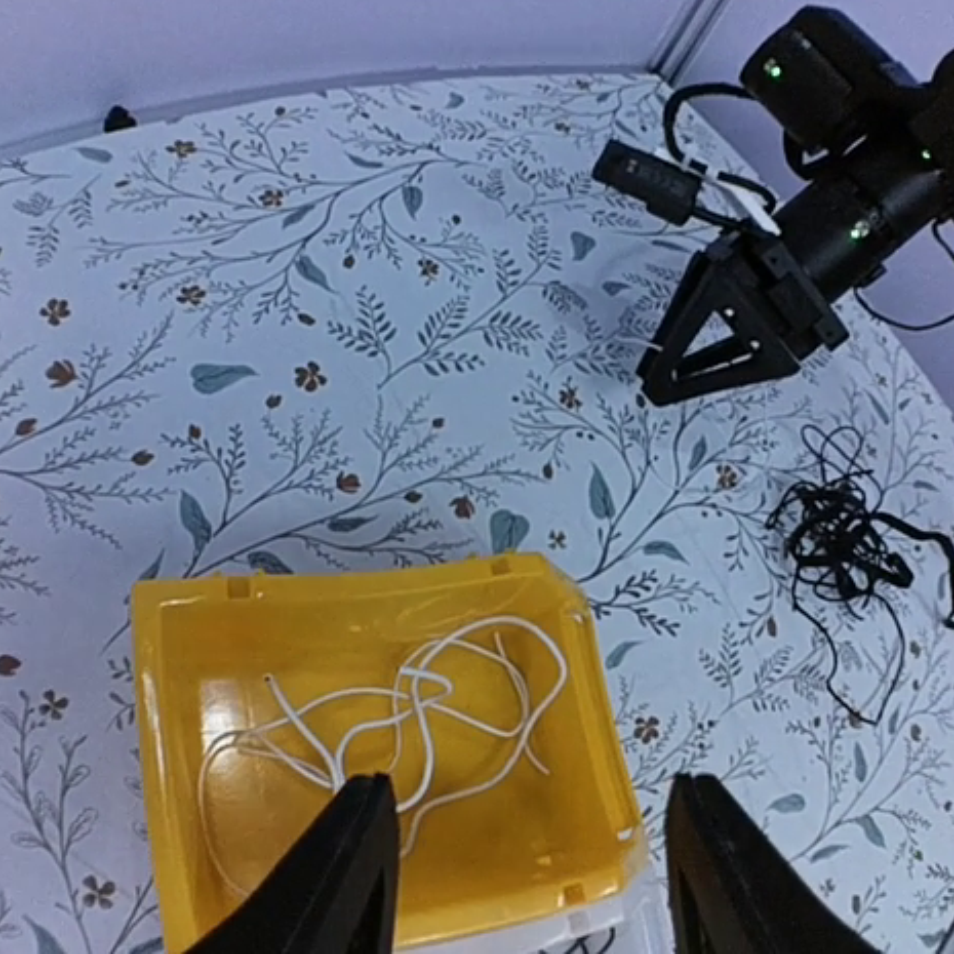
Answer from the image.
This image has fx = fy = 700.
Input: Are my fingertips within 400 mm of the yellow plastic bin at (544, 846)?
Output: Yes
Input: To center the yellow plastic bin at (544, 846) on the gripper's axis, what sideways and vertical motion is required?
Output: 5 mm right; 175 mm down
